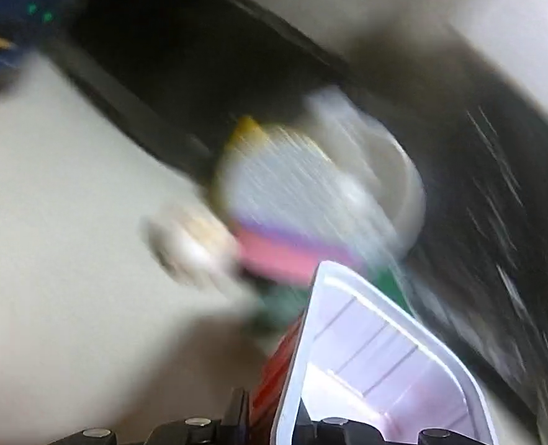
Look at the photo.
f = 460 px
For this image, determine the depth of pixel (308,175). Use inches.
16.6 in
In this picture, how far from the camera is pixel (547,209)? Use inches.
17.0 in
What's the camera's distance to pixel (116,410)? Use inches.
8.1 in
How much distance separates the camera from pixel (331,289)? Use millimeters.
224 mm
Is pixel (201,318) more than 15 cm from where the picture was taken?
yep
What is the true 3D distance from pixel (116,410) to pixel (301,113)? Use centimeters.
33.0 cm
